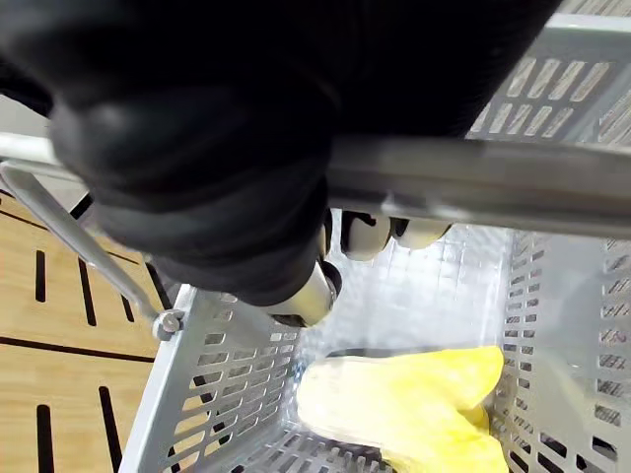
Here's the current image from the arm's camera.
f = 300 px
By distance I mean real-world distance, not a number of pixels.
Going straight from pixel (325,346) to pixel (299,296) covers 10.6 inches.
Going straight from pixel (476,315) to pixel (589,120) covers 7.4 inches.
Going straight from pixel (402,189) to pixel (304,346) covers 11.9 inches.
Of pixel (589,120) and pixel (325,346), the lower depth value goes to pixel (589,120).
